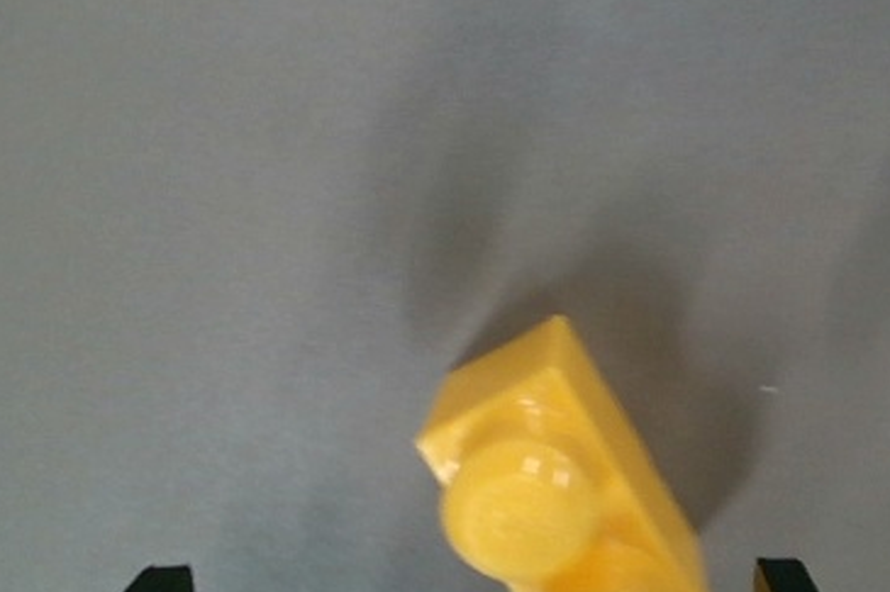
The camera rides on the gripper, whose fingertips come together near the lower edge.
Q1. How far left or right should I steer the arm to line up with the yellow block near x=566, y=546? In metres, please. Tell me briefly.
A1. Maybe 0.015 m right.

